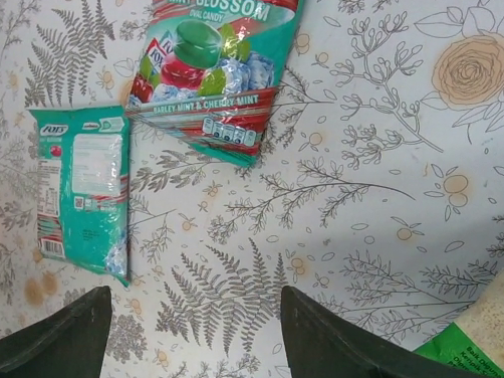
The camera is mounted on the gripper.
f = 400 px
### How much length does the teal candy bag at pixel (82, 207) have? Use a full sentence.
The object referred to as the teal candy bag at pixel (82, 207) is roughly 15.9 cm long.

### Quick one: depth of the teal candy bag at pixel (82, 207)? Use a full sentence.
The distance from the camera to the teal candy bag at pixel (82, 207) is 39.4 cm.

